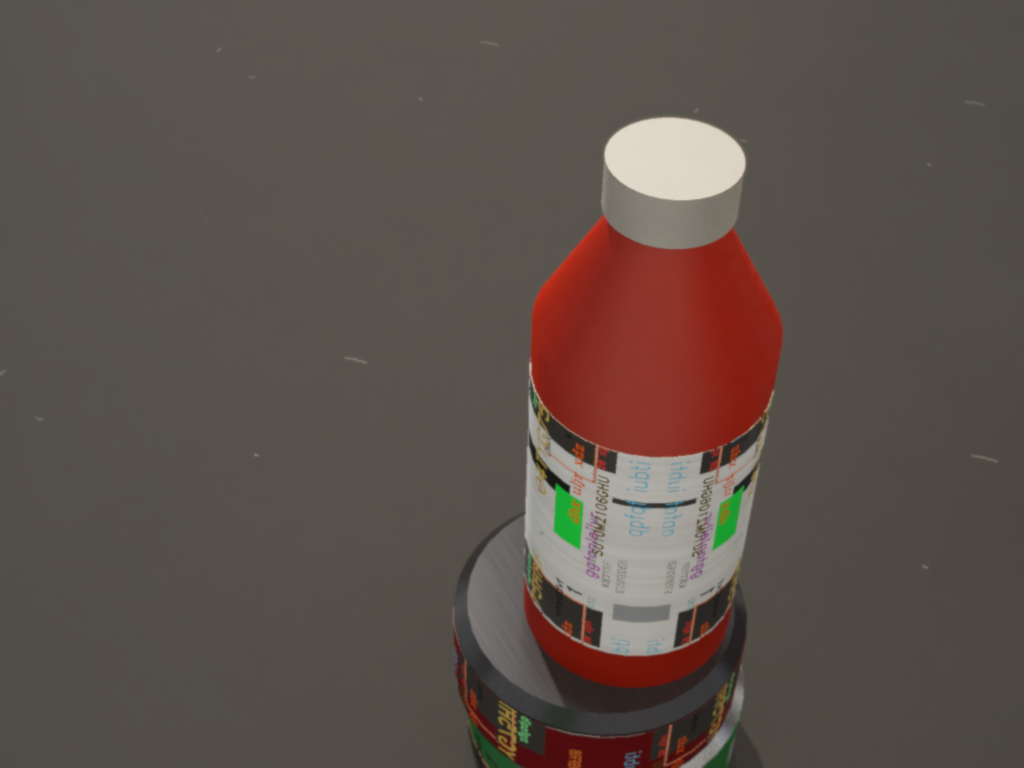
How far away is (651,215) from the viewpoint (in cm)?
30.7

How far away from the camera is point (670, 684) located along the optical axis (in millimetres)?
401

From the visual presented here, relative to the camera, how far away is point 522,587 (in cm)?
42.4

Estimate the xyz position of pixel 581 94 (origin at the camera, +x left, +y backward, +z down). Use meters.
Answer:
(-0.035, -0.737, -0.146)

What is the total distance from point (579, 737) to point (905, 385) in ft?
0.840

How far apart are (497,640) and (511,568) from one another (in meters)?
0.026

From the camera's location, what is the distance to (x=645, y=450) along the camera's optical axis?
0.334 m

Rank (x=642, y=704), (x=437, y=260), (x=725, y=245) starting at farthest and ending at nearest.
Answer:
(x=437, y=260) → (x=642, y=704) → (x=725, y=245)

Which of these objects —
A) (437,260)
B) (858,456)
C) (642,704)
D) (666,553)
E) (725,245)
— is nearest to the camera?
(725,245)

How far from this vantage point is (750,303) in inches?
12.95

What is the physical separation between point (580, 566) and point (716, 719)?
7.9 cm

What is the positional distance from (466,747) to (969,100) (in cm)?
44.8

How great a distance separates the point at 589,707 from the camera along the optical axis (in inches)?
15.56

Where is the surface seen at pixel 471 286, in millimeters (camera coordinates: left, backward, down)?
(17, -628, -42)

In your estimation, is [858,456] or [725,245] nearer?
[725,245]

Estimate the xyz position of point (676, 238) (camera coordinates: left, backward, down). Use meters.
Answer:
(-0.035, -0.310, -0.031)

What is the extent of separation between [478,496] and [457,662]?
123mm

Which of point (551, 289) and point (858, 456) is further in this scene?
point (858, 456)

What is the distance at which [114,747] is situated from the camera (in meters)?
0.464

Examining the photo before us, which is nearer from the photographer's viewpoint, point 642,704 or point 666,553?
point 666,553

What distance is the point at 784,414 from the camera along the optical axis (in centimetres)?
57.5

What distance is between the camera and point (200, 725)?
1.544 ft

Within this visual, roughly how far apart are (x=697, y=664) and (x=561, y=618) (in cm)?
4.2
